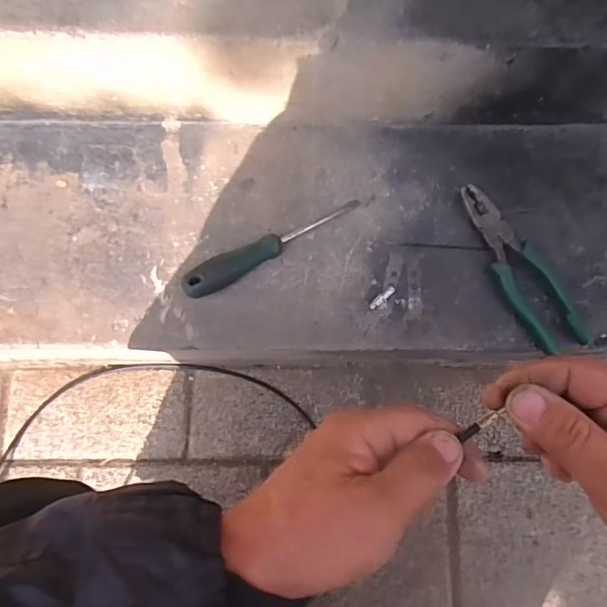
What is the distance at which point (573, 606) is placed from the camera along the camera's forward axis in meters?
0.648

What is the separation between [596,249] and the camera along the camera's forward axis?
54.2 centimetres

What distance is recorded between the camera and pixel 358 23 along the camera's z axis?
0.431 metres

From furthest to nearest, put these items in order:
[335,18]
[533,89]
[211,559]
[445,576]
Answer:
[445,576] > [533,89] > [335,18] > [211,559]

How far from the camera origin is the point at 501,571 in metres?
0.655

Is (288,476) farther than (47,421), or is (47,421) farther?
(47,421)

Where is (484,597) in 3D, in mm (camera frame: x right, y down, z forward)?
(239, 388, 650)

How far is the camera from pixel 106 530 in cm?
23.2

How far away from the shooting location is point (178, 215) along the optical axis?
538mm

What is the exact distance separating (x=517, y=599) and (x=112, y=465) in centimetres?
56.8

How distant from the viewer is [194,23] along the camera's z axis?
1.394 feet

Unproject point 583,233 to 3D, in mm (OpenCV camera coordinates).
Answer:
(309, -77, 543)

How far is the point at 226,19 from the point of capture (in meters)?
0.429

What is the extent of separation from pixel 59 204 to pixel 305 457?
1.406 feet

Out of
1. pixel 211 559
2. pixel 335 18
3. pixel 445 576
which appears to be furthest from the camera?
pixel 445 576

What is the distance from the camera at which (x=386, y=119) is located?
1.805ft

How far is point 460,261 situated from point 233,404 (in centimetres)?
35.8

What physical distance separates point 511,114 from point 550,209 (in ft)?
0.372

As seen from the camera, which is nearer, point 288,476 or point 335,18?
point 288,476

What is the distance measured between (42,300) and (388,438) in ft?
1.351

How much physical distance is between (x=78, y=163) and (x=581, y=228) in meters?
0.561

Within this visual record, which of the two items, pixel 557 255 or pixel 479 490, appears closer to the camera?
pixel 557 255

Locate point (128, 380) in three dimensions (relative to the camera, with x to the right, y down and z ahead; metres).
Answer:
(-0.242, 0.107, 0.682)
